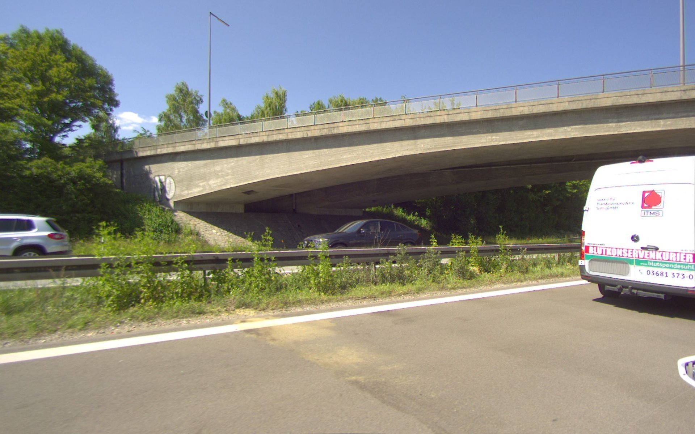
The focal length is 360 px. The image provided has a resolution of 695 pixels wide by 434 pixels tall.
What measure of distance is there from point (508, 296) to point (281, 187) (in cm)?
2438

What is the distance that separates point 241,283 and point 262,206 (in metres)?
31.2

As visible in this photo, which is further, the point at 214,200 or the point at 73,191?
the point at 214,200

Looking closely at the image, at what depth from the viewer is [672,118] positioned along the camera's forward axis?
59.2ft

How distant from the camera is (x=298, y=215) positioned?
34052 mm

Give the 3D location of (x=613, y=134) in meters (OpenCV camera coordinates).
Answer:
(14.38, -4.47, 19.48)

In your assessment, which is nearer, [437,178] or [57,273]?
[57,273]

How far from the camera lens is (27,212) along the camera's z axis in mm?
21979

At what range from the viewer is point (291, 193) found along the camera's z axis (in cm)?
3631

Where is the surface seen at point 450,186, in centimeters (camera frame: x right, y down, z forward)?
(919, -296, 3269)

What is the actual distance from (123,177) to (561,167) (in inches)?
1446

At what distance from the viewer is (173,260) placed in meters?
6.30

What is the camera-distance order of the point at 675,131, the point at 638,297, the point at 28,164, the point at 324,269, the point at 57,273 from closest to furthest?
the point at 638,297 → the point at 57,273 → the point at 324,269 → the point at 675,131 → the point at 28,164

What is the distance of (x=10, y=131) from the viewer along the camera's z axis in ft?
72.0

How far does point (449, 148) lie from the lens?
72.0 feet

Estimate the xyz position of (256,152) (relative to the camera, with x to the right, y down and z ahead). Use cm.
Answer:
(-689, -475, 2622)

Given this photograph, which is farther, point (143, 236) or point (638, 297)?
point (143, 236)

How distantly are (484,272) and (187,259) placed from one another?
731cm

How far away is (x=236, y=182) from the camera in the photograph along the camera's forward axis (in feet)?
88.4

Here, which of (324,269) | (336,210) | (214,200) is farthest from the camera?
(336,210)

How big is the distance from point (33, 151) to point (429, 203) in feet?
119

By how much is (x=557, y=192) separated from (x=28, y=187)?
2178 inches

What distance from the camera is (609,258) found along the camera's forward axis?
490 centimetres
